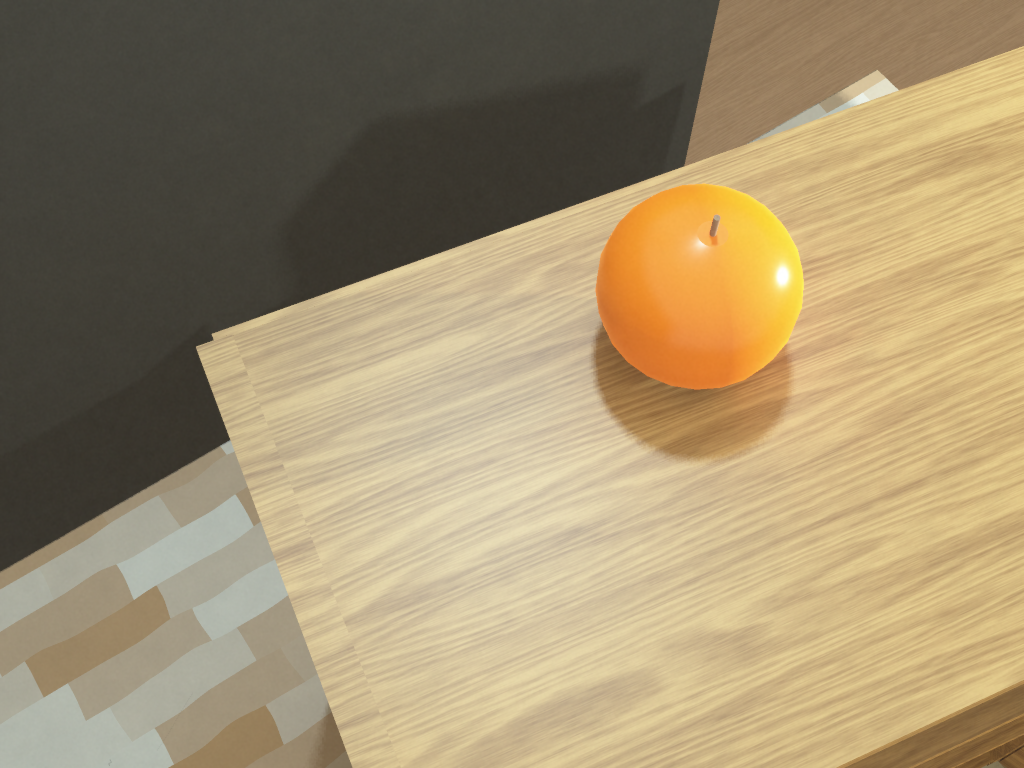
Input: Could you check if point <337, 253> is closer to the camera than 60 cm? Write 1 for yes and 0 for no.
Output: 0
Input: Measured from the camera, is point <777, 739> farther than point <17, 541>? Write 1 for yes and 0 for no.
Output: 0
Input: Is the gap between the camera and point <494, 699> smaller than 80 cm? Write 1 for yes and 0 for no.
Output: 1
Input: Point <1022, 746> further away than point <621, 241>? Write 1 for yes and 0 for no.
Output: 1
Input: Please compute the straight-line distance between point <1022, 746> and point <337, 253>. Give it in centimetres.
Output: 82.4 cm
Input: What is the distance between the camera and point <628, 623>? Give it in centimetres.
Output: 47.9 cm
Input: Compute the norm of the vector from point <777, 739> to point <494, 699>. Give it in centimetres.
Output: 10.0 cm
